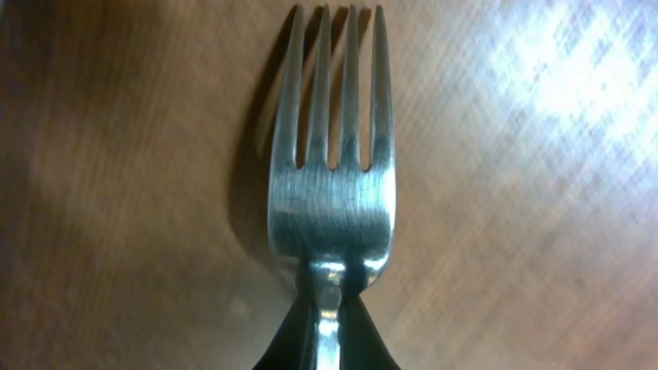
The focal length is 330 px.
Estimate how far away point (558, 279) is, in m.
0.100
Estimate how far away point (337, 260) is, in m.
0.077
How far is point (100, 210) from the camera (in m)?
0.084
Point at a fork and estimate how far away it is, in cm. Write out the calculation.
Location: (330, 205)
Opposite edges: (269, 187), (395, 187)
Size in the image = 395 − 269 = 126 px
Actual size ≈ 2.8 cm
Depth = focal length × actual size ÷ size in the image = 330 × 2.8 ÷ 126 = 7.3 cm
